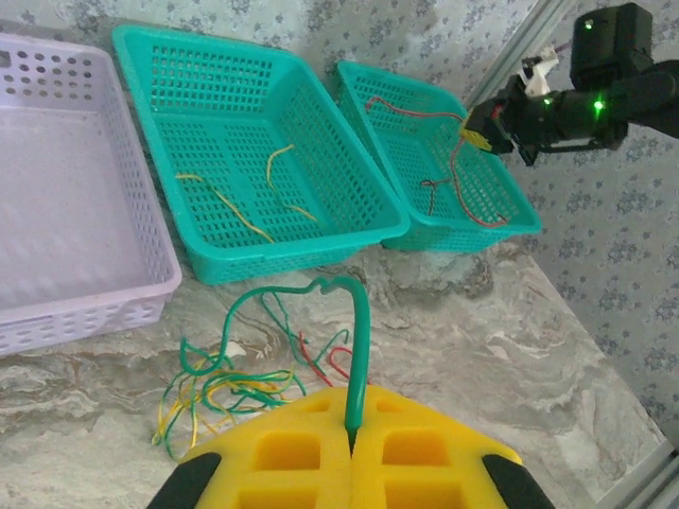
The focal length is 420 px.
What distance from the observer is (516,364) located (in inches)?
22.52

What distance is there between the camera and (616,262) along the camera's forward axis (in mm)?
718

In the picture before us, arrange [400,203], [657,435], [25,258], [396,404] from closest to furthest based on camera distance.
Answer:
[396,404] < [25,258] < [400,203] < [657,435]

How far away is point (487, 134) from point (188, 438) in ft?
1.57

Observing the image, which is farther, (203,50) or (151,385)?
(203,50)

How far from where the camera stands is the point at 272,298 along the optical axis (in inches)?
18.50

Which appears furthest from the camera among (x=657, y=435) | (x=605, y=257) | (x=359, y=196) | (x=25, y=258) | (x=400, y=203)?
(x=605, y=257)

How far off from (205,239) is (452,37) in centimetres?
57.6

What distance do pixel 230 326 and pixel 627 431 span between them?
57.1cm

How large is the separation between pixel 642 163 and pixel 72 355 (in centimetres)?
82.1

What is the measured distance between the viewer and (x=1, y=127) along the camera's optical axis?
44.9 cm

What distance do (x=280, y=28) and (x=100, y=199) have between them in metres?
0.35

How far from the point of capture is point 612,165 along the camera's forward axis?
0.71 m

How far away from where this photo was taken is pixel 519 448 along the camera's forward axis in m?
0.49

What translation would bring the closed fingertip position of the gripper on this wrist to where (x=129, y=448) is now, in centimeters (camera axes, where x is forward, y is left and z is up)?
(23.5, 17.2, -11.9)

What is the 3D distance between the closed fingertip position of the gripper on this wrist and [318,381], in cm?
35.5

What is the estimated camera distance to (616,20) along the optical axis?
1.363 ft

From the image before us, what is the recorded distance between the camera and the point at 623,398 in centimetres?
62.6

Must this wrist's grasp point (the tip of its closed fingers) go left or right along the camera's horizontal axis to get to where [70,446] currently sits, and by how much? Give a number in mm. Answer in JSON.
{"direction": "left", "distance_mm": 209}

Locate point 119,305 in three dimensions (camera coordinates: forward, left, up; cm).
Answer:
(33.6, 18.3, -4.1)

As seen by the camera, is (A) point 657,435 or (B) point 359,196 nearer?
(B) point 359,196

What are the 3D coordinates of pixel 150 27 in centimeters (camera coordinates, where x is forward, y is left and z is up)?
(52.1, 24.6, 28.9)

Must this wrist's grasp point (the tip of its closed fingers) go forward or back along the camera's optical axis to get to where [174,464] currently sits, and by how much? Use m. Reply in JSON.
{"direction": "forward", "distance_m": 0.241}

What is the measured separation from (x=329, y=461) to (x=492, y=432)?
492mm

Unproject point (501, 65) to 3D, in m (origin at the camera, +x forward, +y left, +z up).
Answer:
(0.830, -0.315, 0.382)

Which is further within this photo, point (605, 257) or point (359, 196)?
point (605, 257)

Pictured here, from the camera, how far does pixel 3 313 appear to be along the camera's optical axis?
0.900 feet
